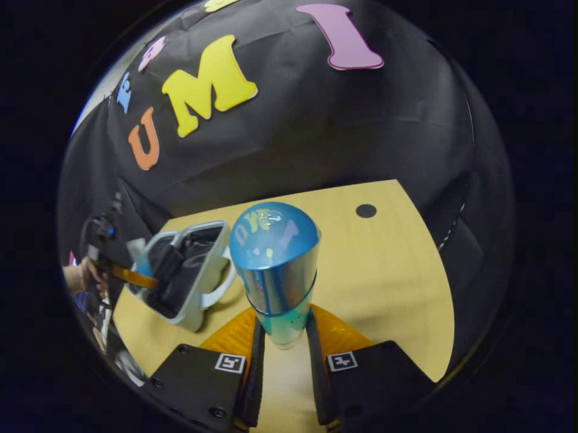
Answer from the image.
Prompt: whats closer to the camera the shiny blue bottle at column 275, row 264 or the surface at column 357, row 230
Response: shiny blue bottle at column 275, row 264

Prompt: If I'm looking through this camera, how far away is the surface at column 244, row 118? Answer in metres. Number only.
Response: 0.563

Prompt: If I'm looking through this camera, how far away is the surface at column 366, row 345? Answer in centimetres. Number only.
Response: 7.7

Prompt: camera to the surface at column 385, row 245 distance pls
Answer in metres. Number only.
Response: 0.387

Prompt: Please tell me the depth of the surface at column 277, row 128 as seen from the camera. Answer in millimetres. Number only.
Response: 571

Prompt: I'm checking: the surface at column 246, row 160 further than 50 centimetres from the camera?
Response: Yes

